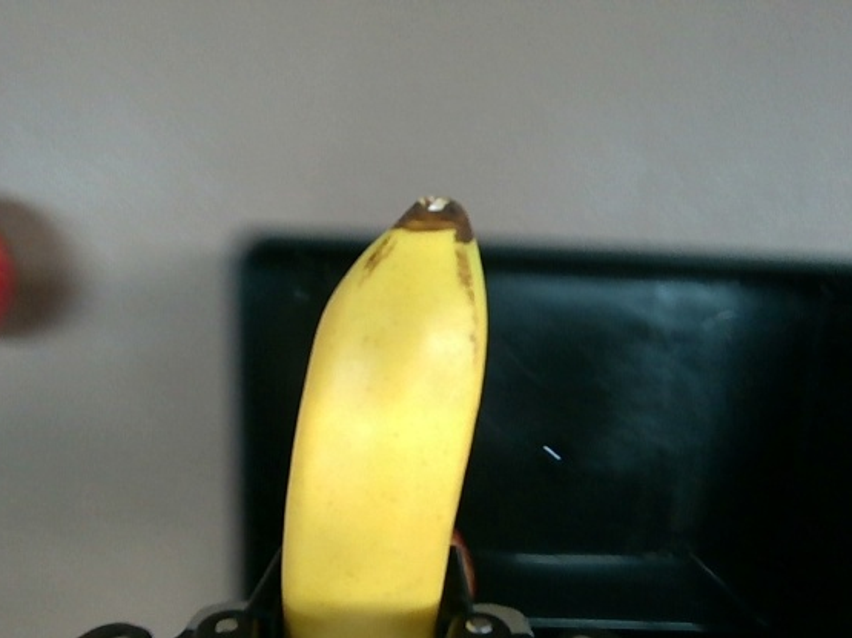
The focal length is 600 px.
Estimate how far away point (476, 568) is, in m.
0.363
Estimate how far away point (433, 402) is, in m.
0.106
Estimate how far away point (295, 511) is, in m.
0.115
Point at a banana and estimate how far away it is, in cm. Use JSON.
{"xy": [389, 410], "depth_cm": 10.5}
